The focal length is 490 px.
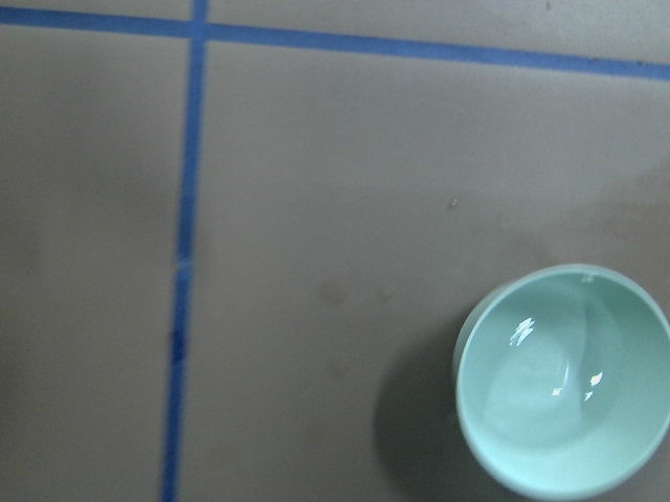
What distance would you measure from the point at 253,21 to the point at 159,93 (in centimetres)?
6.7

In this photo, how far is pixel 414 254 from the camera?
0.288m

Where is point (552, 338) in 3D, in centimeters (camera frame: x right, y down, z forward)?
(12.9, 5.1, 29.1)

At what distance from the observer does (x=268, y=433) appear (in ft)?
0.940

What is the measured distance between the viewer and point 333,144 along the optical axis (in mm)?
282

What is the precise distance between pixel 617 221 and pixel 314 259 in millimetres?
185

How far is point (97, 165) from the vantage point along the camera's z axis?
0.273 m

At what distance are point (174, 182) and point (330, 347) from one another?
0.131 metres

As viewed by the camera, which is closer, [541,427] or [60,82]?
[60,82]

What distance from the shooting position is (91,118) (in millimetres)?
272

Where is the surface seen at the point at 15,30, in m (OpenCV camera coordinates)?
(-0.177, -0.123, 0.267)

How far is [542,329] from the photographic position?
29.0 centimetres

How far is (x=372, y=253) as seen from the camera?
0.286 meters

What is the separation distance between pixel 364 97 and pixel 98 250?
17.5cm

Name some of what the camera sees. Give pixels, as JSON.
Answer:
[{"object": "water", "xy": [544, 389]}]

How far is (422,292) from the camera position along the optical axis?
0.289m
